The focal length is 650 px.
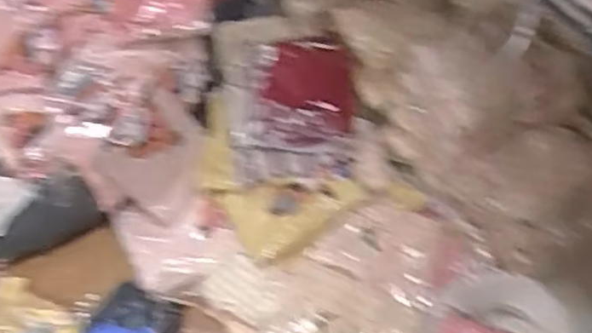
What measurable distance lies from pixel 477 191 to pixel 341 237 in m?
0.302

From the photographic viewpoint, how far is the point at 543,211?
131.2 centimetres

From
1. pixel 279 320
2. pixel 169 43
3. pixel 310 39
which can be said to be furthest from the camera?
pixel 310 39

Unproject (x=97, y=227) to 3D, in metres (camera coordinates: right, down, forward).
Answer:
(-0.485, 0.150, 1.588)

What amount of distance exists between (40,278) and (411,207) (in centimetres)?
87.0

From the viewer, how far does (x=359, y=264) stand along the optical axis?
1.364 metres

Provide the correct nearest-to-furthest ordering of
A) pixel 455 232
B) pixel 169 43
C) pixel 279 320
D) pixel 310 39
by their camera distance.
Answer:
pixel 279 320, pixel 455 232, pixel 169 43, pixel 310 39

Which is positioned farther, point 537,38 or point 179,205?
point 179,205

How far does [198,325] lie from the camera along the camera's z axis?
4.669ft

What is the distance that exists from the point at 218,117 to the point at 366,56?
407mm

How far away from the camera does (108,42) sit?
5.320 feet

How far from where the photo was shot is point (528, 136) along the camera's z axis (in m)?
1.361

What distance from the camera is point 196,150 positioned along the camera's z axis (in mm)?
1563

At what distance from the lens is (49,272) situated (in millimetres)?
1514

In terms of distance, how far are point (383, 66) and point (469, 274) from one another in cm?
56.8

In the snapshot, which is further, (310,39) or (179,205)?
(310,39)

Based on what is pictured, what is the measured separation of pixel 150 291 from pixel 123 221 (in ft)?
0.659

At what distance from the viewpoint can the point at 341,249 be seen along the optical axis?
1.389 meters

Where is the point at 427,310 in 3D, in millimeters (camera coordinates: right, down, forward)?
(262, 287, 1304)

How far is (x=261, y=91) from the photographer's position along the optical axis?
1617 millimetres

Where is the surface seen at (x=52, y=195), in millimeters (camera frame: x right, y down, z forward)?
(-549, 65, 1464)

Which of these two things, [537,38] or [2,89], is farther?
[2,89]

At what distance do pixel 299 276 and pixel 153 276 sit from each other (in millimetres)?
368
